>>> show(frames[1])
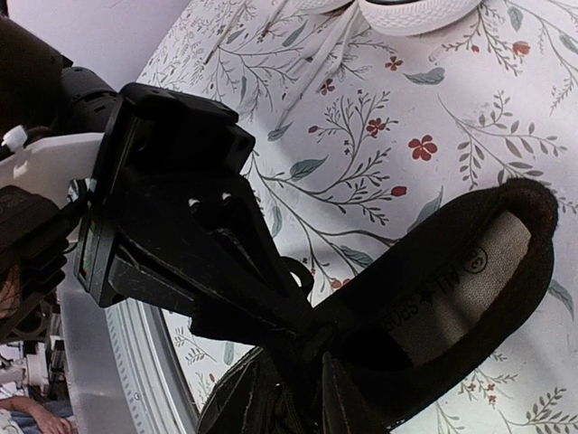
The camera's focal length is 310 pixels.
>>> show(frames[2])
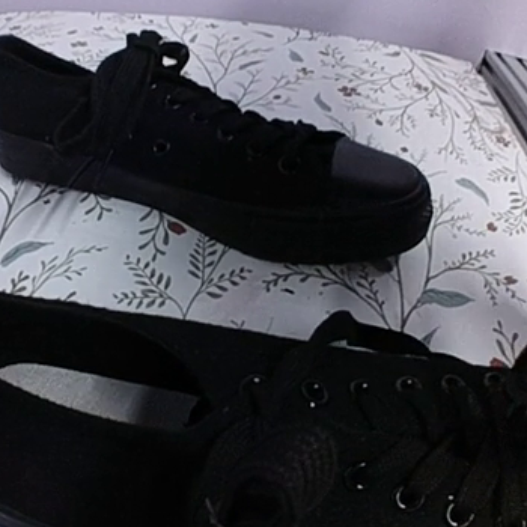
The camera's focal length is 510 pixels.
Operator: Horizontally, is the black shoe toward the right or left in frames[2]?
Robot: left
